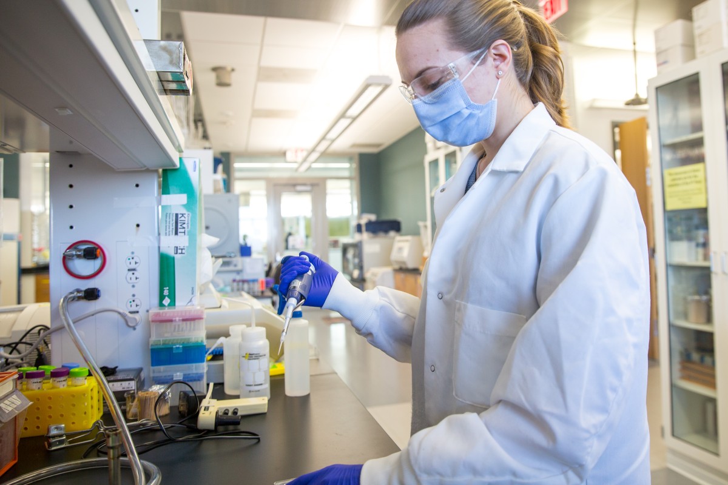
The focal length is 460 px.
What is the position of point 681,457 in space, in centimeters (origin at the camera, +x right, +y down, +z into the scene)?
(164, 111, 240)

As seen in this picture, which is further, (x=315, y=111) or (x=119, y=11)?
(x=315, y=111)

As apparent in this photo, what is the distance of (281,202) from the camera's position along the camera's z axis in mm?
8648

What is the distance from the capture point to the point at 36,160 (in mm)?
6477

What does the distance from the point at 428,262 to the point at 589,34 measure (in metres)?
3.11

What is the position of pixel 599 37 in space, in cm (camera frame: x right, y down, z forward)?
(167, -145, 329)

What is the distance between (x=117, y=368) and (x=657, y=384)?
377 cm

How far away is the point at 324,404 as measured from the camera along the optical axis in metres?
1.19

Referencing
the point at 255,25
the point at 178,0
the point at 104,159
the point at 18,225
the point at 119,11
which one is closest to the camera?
the point at 119,11

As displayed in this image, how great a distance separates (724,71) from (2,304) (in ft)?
19.9

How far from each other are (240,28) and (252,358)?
10.1ft

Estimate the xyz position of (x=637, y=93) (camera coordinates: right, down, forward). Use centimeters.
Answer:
(212, -116, 361)

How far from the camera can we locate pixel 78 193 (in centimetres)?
129

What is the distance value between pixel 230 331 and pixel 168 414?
305 mm

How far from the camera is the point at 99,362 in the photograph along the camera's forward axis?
4.21ft

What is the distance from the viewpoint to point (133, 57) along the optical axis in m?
0.62

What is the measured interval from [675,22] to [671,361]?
184cm

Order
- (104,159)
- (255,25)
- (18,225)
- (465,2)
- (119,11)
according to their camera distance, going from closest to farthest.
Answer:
(119,11) → (465,2) → (104,159) → (255,25) → (18,225)

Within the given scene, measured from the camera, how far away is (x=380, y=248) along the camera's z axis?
23.1ft

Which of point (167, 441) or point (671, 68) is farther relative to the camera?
point (671, 68)

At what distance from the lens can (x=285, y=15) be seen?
2461 millimetres

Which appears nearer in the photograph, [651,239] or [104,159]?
[104,159]

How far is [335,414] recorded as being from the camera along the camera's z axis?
3.66 feet
